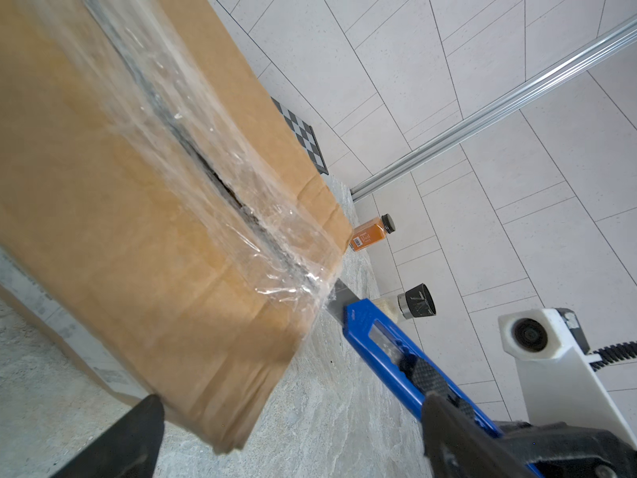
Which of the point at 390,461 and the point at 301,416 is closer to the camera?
the point at 301,416

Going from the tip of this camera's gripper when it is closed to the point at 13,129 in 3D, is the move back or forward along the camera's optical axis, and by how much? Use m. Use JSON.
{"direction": "back", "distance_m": 0.021}

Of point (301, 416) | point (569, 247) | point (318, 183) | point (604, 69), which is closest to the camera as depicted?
point (318, 183)

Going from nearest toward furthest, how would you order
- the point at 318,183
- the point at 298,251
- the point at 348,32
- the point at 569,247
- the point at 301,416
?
the point at 298,251
the point at 318,183
the point at 301,416
the point at 348,32
the point at 569,247

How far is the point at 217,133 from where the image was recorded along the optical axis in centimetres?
11.9

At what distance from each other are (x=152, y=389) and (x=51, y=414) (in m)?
0.146

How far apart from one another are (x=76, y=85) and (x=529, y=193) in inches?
31.62

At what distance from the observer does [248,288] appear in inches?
4.40

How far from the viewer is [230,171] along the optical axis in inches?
4.70

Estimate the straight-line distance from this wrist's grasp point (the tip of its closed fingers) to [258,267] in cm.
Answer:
5.4

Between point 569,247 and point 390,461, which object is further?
point 569,247

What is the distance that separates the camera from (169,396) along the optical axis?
78 millimetres

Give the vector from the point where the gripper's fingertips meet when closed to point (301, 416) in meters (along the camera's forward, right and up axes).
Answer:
(0.228, -0.012, -0.149)

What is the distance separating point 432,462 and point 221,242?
105 mm

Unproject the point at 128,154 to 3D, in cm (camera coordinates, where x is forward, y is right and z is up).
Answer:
(9.0, -6.8, 2.8)

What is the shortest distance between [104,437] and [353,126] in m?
0.714

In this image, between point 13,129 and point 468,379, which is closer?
point 13,129

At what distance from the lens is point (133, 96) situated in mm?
96

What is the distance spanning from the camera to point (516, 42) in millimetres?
602

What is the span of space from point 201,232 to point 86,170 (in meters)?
0.040

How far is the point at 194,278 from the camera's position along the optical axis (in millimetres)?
95

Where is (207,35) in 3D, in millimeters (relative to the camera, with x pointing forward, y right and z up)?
(139, -59, 99)

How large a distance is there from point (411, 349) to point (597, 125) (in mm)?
764

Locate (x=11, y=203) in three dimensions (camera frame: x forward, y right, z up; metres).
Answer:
(0.065, -0.084, 0.009)

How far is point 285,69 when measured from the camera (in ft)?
1.740

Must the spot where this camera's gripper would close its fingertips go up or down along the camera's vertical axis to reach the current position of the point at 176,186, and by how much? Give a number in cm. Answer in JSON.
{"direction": "up", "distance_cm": 7.5}

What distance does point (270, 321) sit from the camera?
0.376 ft
